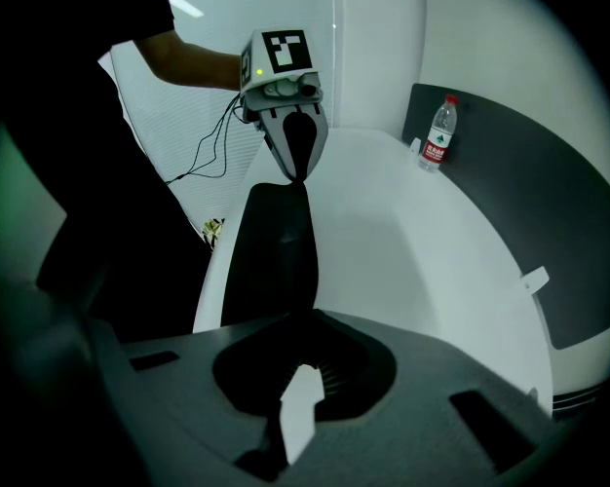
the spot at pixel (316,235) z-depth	21.9 cm
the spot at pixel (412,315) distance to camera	14.0 cm
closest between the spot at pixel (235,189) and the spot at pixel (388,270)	the spot at pixel (388,270)
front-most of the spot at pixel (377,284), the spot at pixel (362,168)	the spot at pixel (377,284)
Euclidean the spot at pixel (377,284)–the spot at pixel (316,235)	11.0 cm
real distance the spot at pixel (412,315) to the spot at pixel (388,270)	6.4 cm
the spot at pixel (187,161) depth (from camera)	73.4 cm
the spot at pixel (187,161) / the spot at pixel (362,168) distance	106.2 cm
